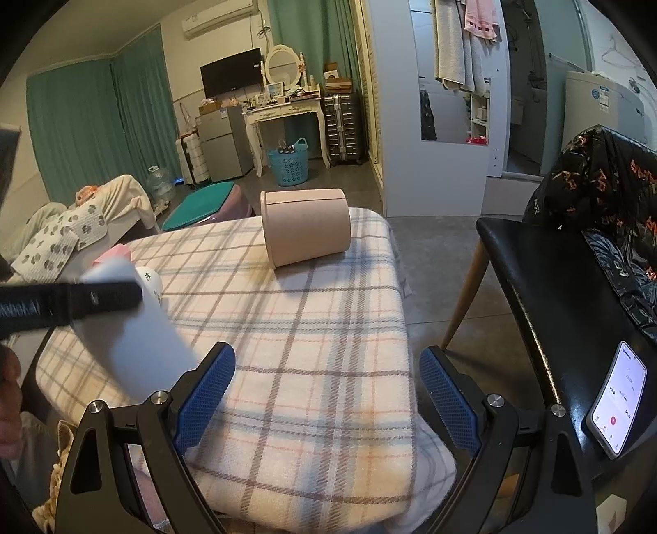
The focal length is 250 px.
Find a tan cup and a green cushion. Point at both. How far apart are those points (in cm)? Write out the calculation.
Tan cup: pixel (308, 223), depth ≈ 24.7 cm
Green cushion: pixel (206, 201), depth ≈ 67.6 cm
Offset in the image plane ≈ 38.9 cm
Depth offset = 67.6 - 24.7 = 42.9 cm
Straight-line distance = √(offset in the image plane² + depth offset²) = √(38.9² + 42.9²) = 57.9 cm
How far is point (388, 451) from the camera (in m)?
0.13
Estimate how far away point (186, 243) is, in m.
0.39
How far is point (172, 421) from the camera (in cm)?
6.0
